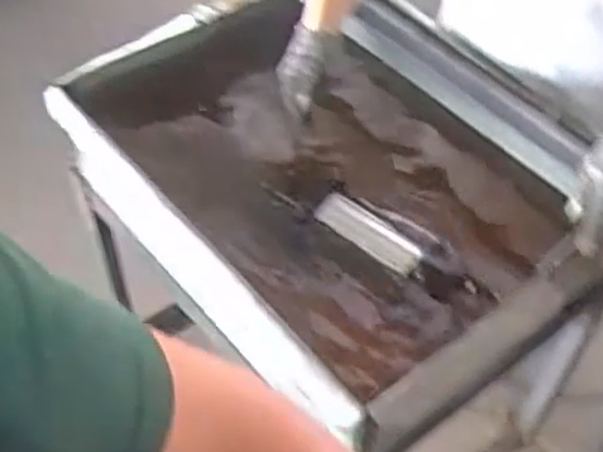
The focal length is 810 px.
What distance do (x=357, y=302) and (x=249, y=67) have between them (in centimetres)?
43.9

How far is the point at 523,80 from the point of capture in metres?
1.240

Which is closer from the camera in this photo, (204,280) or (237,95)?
(204,280)

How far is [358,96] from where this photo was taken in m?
1.311

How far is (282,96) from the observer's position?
1.202 metres

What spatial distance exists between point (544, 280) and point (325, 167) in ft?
1.343

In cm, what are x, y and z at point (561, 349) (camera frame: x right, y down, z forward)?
(42.7, 20.2, 131.4)

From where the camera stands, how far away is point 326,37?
123.0cm

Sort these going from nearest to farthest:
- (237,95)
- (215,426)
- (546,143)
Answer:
(215,426), (546,143), (237,95)

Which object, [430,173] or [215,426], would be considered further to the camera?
[430,173]

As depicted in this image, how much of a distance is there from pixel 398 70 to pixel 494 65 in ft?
0.493

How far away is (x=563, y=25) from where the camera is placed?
143.3 centimetres

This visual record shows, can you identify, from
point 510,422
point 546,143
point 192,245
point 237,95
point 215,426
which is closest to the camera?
point 215,426

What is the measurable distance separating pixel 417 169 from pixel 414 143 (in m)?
0.104

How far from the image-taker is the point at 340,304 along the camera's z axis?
1.095 m

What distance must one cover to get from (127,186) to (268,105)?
0.264 metres

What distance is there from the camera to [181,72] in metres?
1.336

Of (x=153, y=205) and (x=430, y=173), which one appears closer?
(x=153, y=205)

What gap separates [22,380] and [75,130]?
90.8 centimetres

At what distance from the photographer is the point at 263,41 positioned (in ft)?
4.304

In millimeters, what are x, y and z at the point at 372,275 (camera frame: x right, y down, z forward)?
(99, 70, 1132)

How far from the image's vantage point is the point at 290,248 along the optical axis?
1145 millimetres

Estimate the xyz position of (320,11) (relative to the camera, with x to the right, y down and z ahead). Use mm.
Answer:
(30, -340, 1302)
